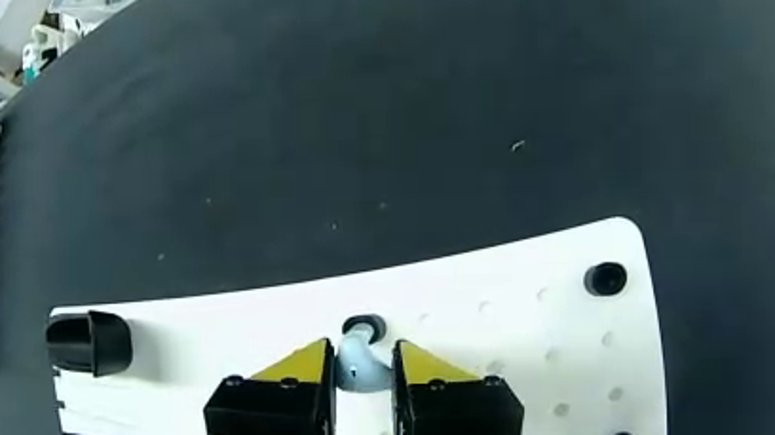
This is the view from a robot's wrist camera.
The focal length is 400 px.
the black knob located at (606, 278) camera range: 10.9 centimeters.
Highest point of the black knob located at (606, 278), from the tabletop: 1.6 centimeters.
